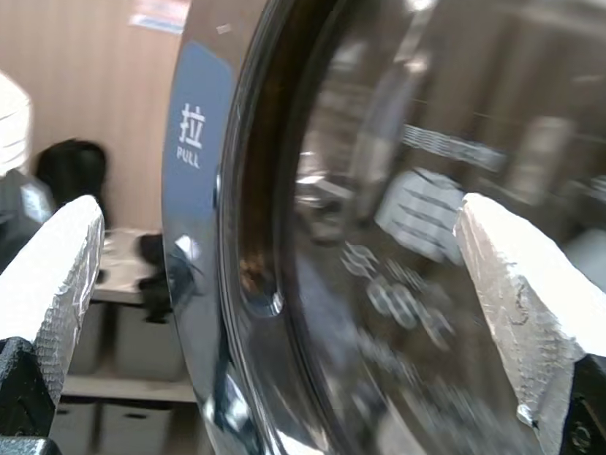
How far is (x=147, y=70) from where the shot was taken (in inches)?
60.98

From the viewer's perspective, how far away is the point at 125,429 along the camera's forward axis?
1683mm

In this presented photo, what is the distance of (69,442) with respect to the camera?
5.208 ft

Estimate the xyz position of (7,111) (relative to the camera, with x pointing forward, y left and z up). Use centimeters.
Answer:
(100.0, 66.5, 26.2)

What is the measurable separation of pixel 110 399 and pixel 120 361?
14.7 centimetres

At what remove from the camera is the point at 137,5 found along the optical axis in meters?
1.48

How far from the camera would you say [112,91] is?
1538mm

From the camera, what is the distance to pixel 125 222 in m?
1.70

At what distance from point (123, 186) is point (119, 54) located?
17.56 inches

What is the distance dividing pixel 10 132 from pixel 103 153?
0.49 metres

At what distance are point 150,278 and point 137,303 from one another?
174 millimetres

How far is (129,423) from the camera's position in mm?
1675

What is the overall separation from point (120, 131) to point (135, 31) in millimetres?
330

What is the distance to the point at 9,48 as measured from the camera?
4.611 feet

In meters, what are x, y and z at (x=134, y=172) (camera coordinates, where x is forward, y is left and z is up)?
(1.648, 0.604, 0.198)

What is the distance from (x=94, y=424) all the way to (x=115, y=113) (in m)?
1.10

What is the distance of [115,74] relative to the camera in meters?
1.52

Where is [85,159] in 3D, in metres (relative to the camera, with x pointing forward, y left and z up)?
(1.406, 0.671, 0.210)
